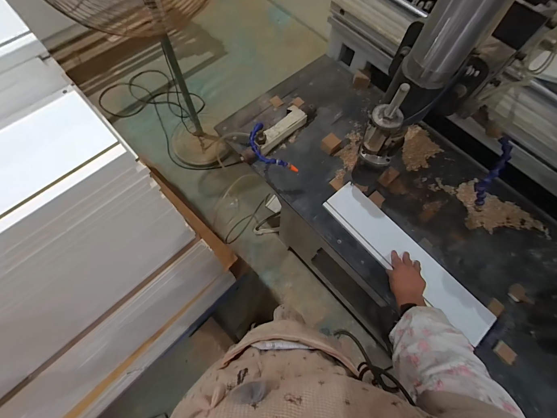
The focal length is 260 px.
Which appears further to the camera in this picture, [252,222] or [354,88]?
[252,222]

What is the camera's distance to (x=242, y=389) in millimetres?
267

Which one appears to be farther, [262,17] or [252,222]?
[262,17]

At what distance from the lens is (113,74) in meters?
1.934

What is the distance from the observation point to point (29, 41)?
25.4 cm

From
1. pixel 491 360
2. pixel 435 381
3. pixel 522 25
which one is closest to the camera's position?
pixel 435 381

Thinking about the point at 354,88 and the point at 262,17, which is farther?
the point at 262,17

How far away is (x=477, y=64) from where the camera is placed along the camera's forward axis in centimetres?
41.4

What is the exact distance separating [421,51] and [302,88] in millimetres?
599

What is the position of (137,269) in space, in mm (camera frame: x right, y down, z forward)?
(-272, 117, 503)

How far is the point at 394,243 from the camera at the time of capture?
74.0cm

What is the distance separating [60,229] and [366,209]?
70.5 cm

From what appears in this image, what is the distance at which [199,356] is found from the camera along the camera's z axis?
1.293 meters

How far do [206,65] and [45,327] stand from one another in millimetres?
2097

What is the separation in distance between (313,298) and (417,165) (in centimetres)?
88.6

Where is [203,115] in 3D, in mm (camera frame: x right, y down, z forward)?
(-510, -634, 1777)

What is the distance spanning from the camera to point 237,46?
2.058 metres

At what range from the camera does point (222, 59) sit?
204.4 cm

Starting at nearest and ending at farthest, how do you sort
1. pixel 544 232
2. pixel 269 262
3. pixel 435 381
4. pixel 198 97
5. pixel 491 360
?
pixel 435 381, pixel 491 360, pixel 544 232, pixel 269 262, pixel 198 97

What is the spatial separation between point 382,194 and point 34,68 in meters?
0.776

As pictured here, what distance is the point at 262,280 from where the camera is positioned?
1.424m

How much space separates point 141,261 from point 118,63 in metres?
2.080

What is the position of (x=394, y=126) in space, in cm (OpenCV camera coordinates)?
(21.1, -14.9, 47.3)
